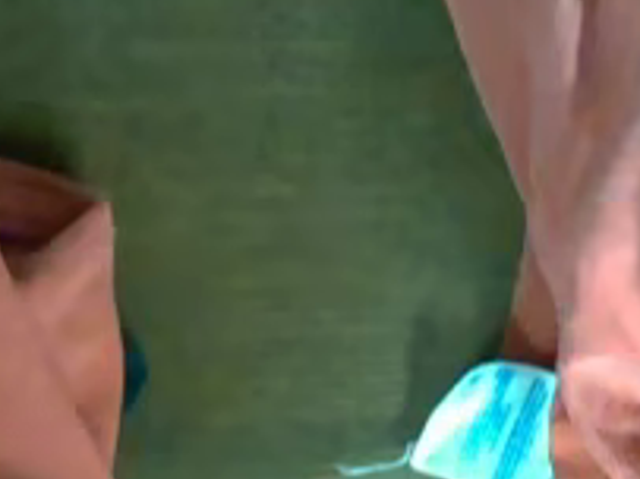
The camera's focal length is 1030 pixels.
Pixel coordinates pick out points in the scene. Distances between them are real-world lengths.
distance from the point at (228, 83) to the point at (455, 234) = 6 centimeters.
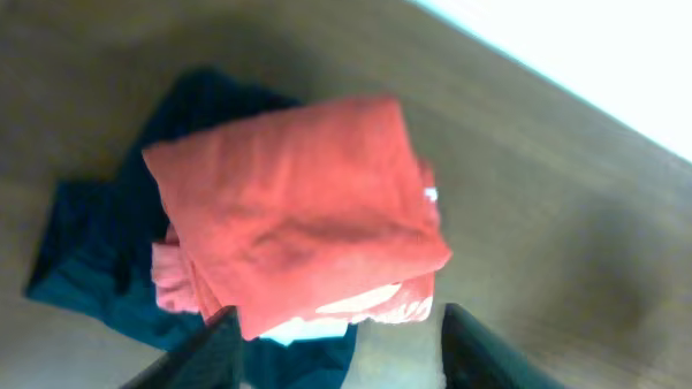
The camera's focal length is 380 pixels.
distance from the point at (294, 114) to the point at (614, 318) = 58 centimeters.
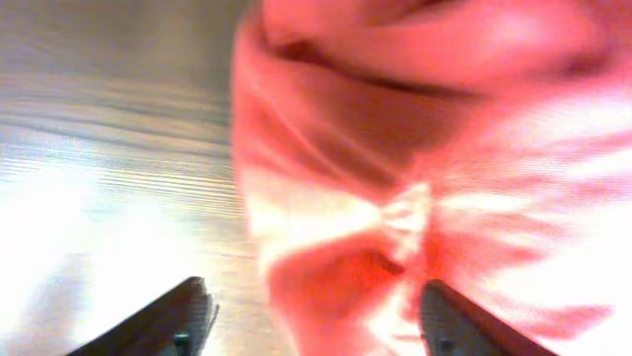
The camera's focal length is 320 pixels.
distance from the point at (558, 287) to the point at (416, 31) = 17 centimeters.
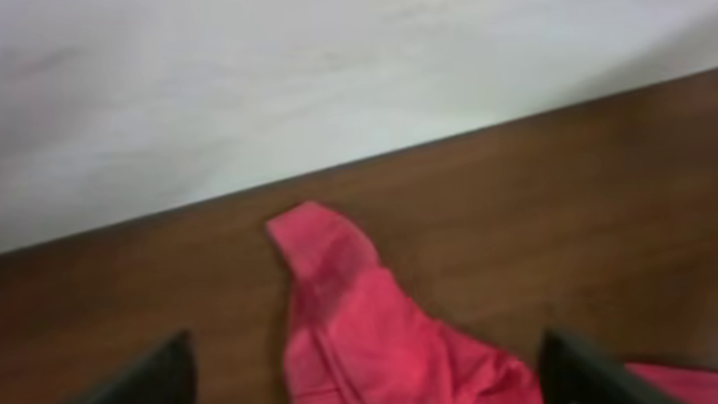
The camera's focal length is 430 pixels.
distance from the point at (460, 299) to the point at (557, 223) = 10 centimeters.
